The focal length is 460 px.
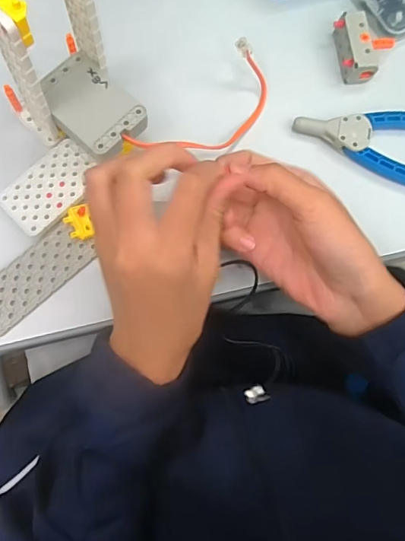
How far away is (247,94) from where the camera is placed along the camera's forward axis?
375 millimetres

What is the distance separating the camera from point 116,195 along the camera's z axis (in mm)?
234

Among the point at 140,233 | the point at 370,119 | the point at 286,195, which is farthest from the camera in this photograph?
the point at 370,119

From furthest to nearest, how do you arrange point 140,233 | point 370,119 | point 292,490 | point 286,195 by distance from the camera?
point 370,119 > point 292,490 > point 286,195 > point 140,233

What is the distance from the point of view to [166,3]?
15.10 inches

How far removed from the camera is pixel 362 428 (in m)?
0.314

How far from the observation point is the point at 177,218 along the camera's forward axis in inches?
9.16

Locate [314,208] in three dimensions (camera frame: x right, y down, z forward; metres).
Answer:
(0.065, -0.037, 0.270)

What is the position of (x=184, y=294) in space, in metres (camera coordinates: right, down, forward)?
(-0.011, 0.013, 0.255)

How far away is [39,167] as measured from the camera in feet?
1.116

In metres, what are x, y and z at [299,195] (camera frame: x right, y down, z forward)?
(0.056, -0.045, 0.271)

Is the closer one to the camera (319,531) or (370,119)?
(319,531)

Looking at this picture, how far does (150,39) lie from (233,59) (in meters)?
0.074

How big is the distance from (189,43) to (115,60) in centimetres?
6.6

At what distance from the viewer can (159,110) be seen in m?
0.365

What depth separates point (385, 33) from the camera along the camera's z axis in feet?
1.268

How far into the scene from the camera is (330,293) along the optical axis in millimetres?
294

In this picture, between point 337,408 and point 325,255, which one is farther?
point 337,408

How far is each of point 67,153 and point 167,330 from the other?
0.556 feet

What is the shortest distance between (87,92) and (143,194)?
5.36 inches

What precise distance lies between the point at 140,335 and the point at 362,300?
13.6cm

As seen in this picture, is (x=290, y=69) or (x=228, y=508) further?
(x=290, y=69)

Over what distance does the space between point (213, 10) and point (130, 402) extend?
13.13 inches
